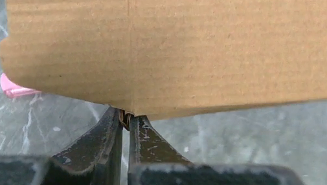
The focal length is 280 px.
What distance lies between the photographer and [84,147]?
3.36 inches

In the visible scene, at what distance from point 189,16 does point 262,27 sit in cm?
3.1

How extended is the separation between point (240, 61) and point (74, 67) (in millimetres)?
67

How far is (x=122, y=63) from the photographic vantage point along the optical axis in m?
0.107

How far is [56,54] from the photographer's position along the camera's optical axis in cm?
10.1

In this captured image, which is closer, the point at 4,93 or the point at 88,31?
the point at 88,31

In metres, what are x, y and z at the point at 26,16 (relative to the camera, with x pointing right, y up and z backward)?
(-0.050, 0.028, -0.097)

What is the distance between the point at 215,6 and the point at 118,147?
0.219 ft

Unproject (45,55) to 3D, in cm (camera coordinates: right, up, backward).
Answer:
(-4.4, 1.4, -10.0)

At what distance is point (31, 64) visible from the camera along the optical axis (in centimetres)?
9.9

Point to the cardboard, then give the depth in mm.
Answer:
(254, 15), 115 mm

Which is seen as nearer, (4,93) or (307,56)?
(307,56)

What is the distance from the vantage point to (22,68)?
0.099m

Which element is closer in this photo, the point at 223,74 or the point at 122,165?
the point at 122,165

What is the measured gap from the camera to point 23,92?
234mm

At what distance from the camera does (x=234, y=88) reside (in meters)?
0.119

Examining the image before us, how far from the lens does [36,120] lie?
22.7cm
